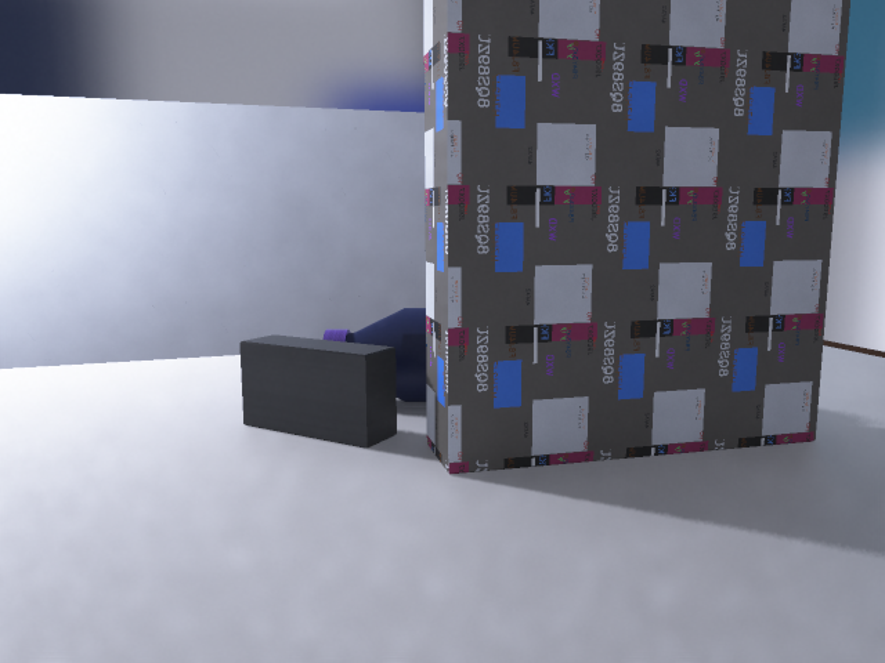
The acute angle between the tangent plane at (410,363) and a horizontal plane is 90 degrees.
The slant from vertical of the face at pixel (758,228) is 0 degrees.
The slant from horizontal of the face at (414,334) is 55 degrees.
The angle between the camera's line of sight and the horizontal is 9 degrees.
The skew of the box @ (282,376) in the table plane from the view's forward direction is 60 degrees.
